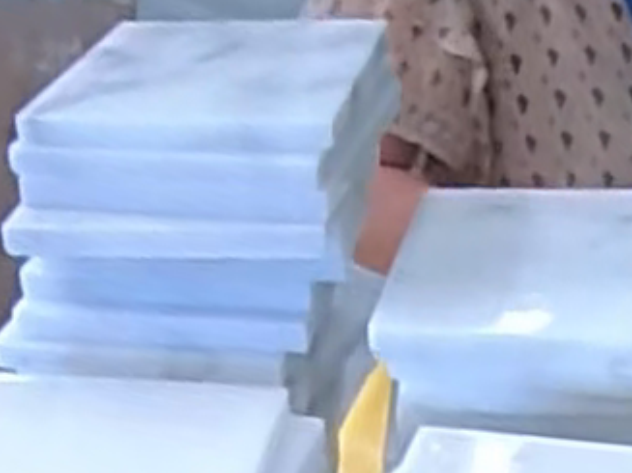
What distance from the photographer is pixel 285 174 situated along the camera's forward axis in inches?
15.98

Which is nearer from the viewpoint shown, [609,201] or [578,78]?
[609,201]

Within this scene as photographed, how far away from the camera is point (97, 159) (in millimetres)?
429

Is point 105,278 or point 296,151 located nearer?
point 296,151

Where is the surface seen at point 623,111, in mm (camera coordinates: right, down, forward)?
(223, -91, 1014)

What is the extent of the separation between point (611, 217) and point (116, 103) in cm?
16.5

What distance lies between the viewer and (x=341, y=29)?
481 mm

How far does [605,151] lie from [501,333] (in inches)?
25.36

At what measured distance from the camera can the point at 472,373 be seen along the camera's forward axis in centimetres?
40.8

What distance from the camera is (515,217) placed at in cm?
46.0

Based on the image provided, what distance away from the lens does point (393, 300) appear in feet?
1.37

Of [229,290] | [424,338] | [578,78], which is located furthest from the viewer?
[578,78]

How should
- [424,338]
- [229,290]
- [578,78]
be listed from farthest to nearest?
[578,78]
[229,290]
[424,338]

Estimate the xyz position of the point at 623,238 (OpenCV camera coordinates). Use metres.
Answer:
(0.097, 0.001, 0.441)

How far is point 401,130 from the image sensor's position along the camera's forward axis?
1.04m

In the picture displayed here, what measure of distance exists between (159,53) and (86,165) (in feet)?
0.20

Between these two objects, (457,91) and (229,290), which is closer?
(229,290)

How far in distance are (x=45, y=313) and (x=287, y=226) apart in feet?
0.35

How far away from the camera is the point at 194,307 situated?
0.45 m

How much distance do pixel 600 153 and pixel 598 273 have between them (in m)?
0.61

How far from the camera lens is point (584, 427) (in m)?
0.42

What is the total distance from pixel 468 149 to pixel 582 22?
124mm

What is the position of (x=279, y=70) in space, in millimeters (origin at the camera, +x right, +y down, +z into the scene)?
(-12, -54, 448)
